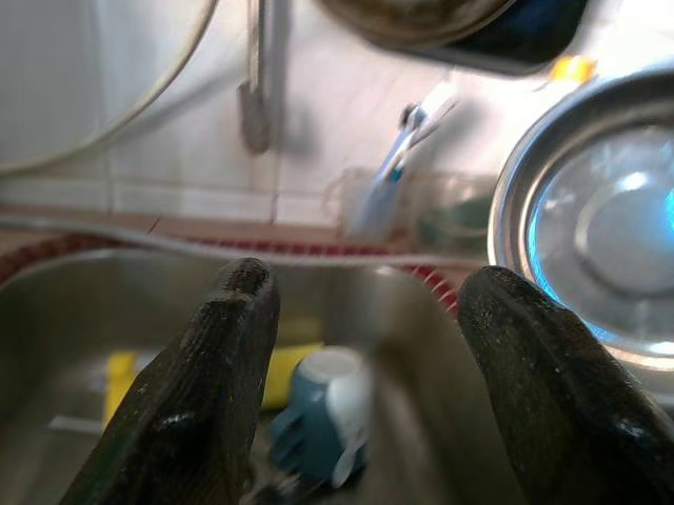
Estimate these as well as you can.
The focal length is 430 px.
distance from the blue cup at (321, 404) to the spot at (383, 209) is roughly 22cm
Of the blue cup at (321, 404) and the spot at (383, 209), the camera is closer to the blue cup at (321, 404).
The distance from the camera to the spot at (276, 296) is 10cm.
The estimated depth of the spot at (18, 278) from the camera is 37cm.
